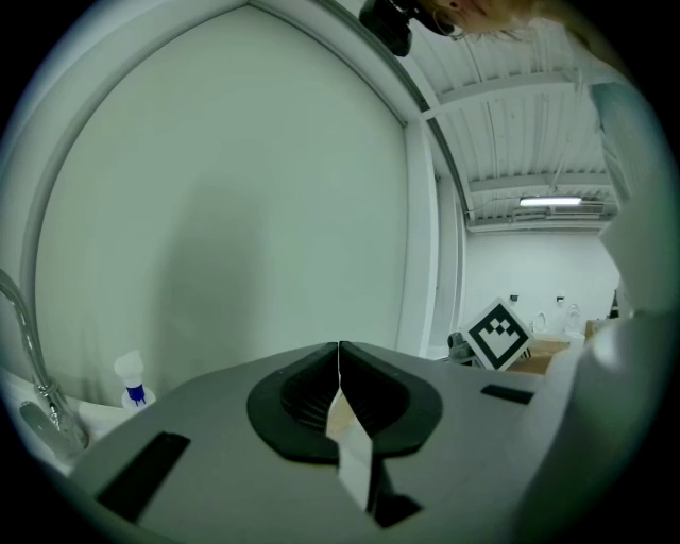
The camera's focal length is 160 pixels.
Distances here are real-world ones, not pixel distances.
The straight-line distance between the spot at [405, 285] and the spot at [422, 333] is 32.5 cm.
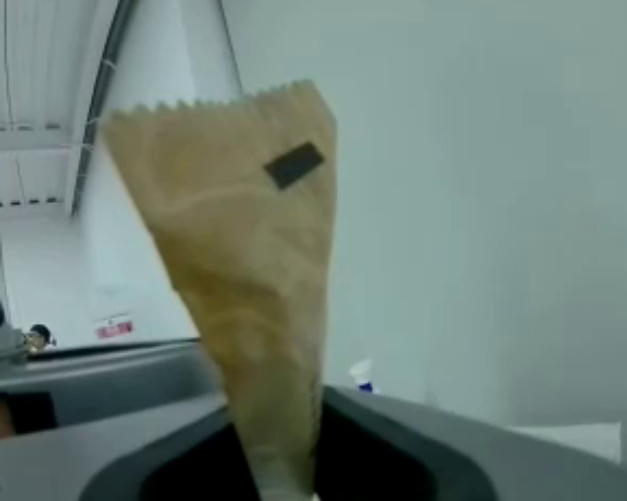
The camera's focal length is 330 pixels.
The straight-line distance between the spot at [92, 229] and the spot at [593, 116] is 368.3 cm.
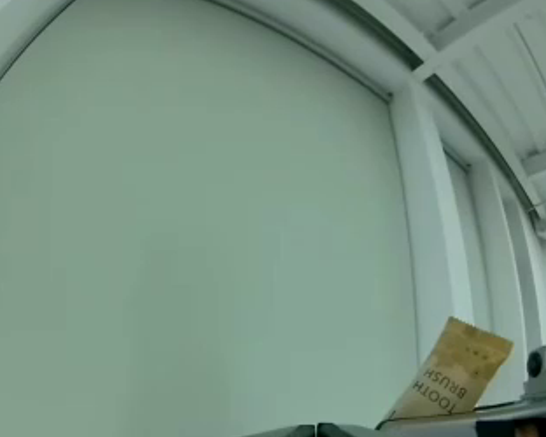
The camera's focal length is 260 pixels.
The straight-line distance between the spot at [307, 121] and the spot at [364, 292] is 67.5 cm.
